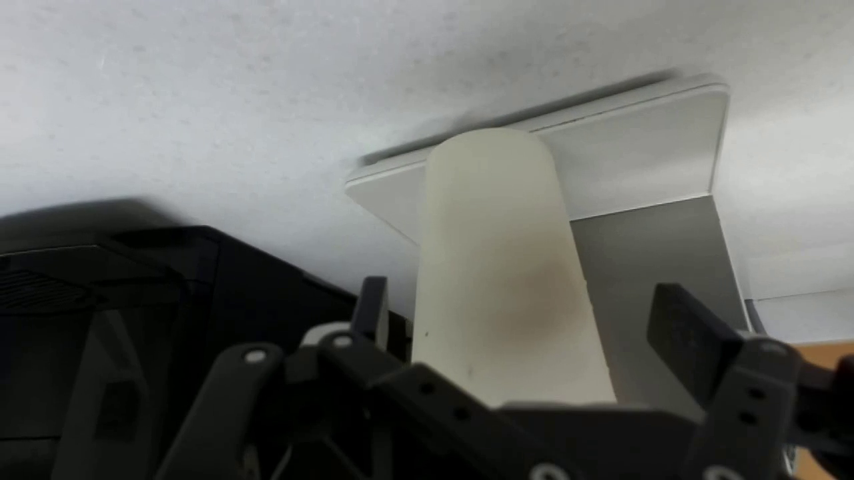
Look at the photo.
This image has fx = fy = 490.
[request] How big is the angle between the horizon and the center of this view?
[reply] 23°
